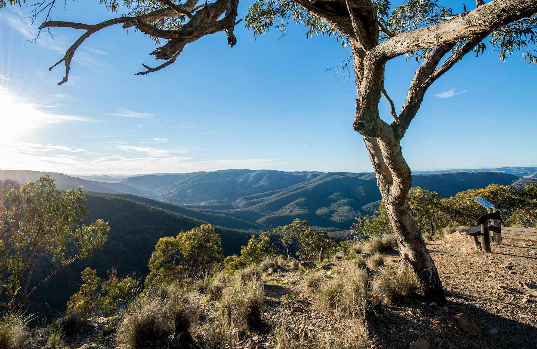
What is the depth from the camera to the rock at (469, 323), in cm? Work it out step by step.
Edges: (457, 314), (479, 335)
Real span across the view: about 35.7 cm
Span in the image = sqrt((479 - 457)^2 + (335 - 314)^2) = 30 px
Focal length: about 230 px
Depth = focal length * real span / span in the image = 230 * 35.7 / 30 = 273.7 cm
